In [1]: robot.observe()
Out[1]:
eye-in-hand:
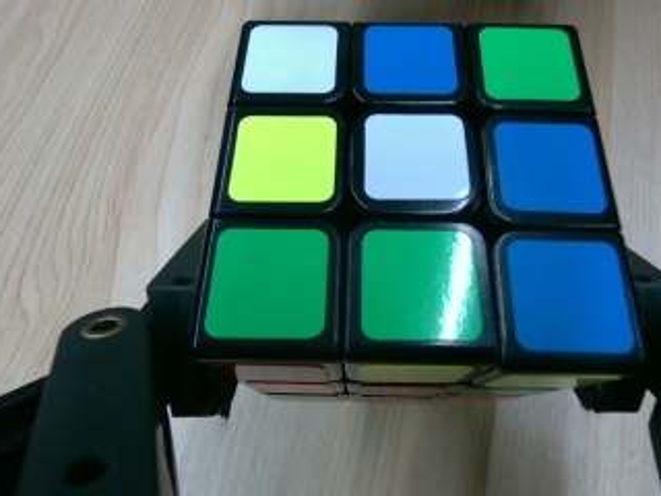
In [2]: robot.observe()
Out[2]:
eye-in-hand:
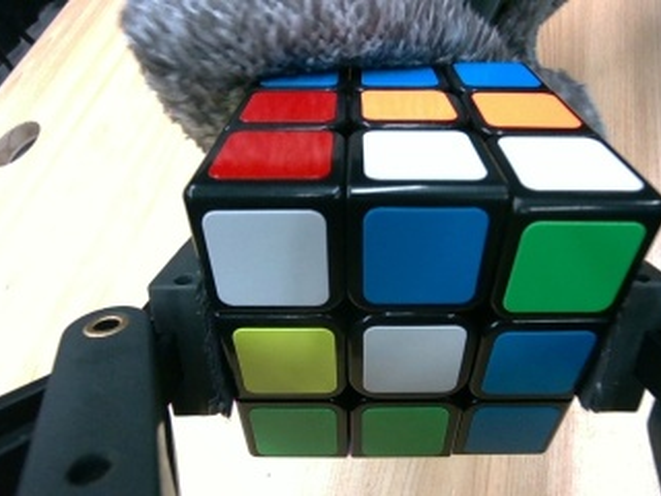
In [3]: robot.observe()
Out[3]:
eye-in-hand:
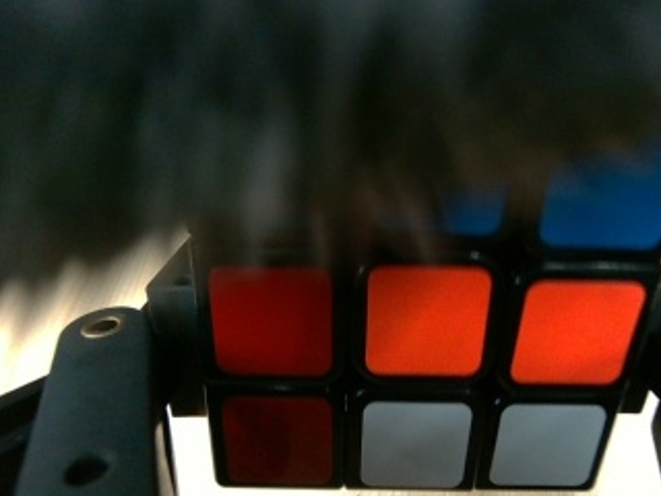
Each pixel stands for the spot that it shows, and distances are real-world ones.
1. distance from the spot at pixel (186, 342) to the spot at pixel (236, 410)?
1.4 cm.
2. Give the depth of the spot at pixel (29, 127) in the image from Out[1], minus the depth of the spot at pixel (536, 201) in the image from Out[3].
15.0 cm.
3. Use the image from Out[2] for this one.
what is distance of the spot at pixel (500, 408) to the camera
8.3 cm.
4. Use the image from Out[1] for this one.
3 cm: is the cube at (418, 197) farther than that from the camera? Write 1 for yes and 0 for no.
1
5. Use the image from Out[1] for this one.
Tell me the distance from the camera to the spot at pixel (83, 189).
19.0 cm.
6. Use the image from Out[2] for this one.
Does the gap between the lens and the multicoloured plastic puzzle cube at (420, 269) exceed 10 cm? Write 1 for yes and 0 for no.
0
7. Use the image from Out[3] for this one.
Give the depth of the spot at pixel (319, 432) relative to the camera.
7.5 cm.
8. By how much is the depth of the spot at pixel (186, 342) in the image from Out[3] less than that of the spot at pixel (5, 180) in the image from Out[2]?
29.3 cm.
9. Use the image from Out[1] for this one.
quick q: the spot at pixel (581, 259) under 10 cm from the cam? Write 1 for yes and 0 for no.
1
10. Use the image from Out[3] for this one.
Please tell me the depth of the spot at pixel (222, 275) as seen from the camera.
6.7 cm.
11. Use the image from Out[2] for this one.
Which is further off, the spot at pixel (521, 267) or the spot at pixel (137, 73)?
The spot at pixel (137, 73).
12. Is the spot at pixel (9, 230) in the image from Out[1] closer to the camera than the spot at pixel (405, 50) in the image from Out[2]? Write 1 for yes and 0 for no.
0
